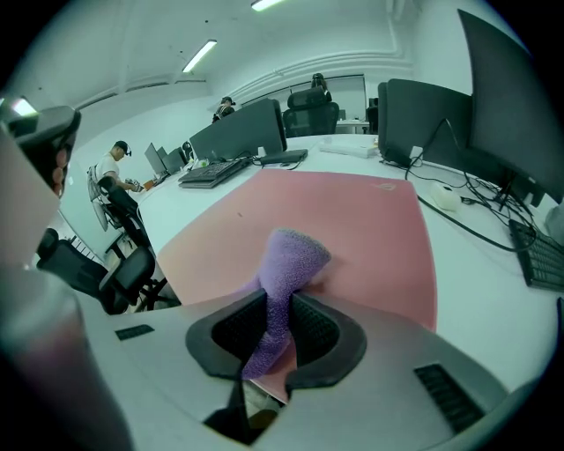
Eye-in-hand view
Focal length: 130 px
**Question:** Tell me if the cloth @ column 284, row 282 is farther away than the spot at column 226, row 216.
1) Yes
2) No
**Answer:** 2

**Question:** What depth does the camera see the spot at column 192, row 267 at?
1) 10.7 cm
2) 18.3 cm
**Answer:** 2

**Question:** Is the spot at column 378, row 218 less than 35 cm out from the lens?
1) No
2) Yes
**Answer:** 2

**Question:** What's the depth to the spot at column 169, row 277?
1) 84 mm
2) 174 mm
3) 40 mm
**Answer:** 2

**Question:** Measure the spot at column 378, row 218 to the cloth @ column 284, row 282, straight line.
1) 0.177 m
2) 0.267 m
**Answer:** 1

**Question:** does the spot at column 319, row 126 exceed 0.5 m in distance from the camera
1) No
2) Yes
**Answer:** 2

